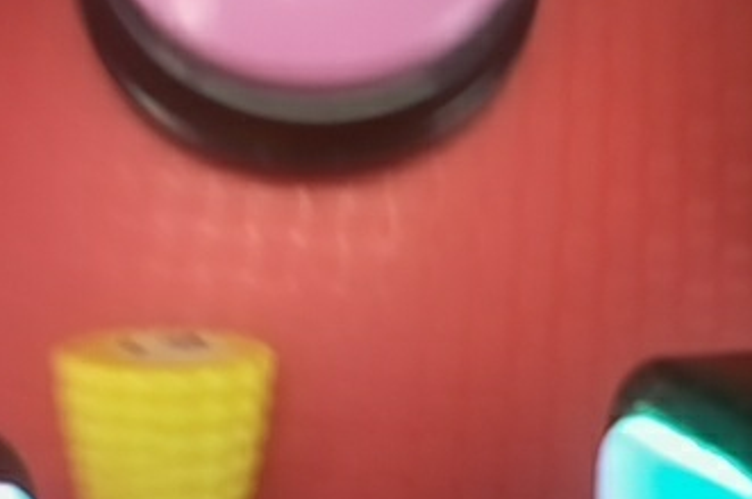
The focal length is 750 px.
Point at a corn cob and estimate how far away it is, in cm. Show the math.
Location: (166, 457)
Edge pixels: (71, 470), (260, 470)
Apparent size = 260 − 71 = 189 px
True size ≈ 2.9 cm
Distance = focal length × true size ÷ apparent size = 750 × 2.9 ÷ 189 = 11.5 cm
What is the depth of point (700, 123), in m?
0.152
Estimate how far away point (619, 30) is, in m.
0.154
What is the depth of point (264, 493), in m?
0.132
